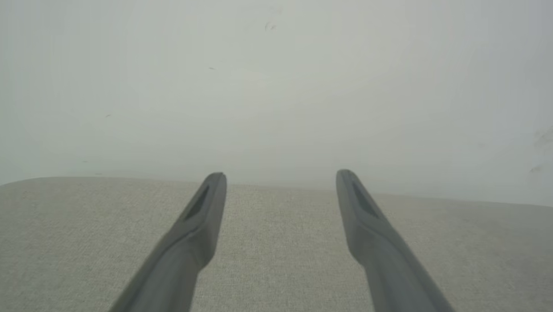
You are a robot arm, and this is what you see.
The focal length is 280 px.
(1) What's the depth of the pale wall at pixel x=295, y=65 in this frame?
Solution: ~22.4 in
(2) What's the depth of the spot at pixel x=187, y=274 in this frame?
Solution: ~2.9 in
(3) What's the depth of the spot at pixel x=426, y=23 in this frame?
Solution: ~21.5 in
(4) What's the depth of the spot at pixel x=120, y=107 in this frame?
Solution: ~23.6 in
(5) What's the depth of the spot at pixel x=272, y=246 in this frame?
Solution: ~12.8 in
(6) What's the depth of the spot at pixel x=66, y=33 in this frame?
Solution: ~21.0 in
